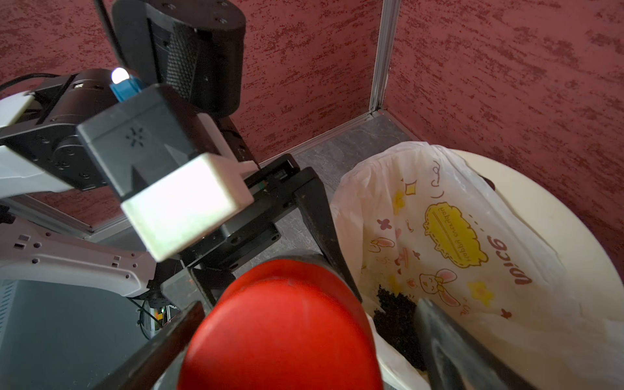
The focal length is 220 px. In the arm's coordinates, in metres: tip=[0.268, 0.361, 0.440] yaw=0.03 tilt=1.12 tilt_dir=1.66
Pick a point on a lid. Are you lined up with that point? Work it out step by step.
Lid: at (280, 330)
Where the gripper would land if it went straight down: (309, 315)
Gap right in the picture ≈ -0.005 m
Gap up in the picture ≈ -0.009 m
Picture right, in the arm's axes = (cos(yaw), sin(yaw)) = (cos(0.03), sin(0.03)) = (1.000, 0.030)
Picture up, in the arm's axes = (-sin(yaw), cos(yaw)) = (-0.030, 1.000)
Move = gap right × picture right + gap up × picture up = -0.005 × (1.000, 0.030) + (-0.009) × (-0.030, 1.000) = (-0.005, -0.009) m
New position = tip + move = (0.268, 0.361) + (-0.005, -0.009) = (0.263, 0.352) m
Length of the move = √((-0.005)² + (-0.009)²) = 0.010 m
Lined up (within 0.02 m)? 0.010 < 0.02, so yes
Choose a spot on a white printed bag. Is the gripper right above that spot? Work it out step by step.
White printed bag: at (439, 220)
Where the gripper would land if it went straight down: (309, 315)
Gap right in the picture ≈ 0.172 m
Gap up in the picture ≈ 0.151 m
Picture right, in the arm's axes = (cos(yaw), sin(yaw)) = (cos(0.03), sin(0.03)) = (1.000, 0.030)
Picture up, in the arm's axes = (-sin(yaw), cos(yaw)) = (-0.030, 1.000)
Move = gap right × picture right + gap up × picture up = 0.172 × (1.000, 0.030) + 0.151 × (-0.030, 1.000) = (0.167, 0.156) m
New position = tip + move = (0.268, 0.361) + (0.167, 0.156) = (0.435, 0.517) m
Length of the move = √(0.167² + 0.156²) = 0.229 m
Lined up (within 0.02 m)? 0.229 ≥ 0.02, so no
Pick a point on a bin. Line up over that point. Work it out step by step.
Bin: at (556, 220)
Where the gripper would land if it went straight down: (309, 315)
Gap right in the picture ≈ 0.255 m
Gap up in the picture ≈ 0.106 m
Picture right, in the arm's axes = (cos(yaw), sin(yaw)) = (cos(0.03), sin(0.03)) = (1.000, 0.030)
Picture up, in the arm's axes = (-sin(yaw), cos(yaw)) = (-0.030, 1.000)
Move = gap right × picture right + gap up × picture up = 0.255 × (1.000, 0.030) + 0.106 × (-0.030, 1.000) = (0.252, 0.114) m
New position = tip + move = (0.268, 0.361) + (0.252, 0.114) = (0.520, 0.475) m
Length of the move = √(0.252² + 0.114²) = 0.277 m
Already lined up (within 0.02 m)? 0.277 ≥ 0.02, so no
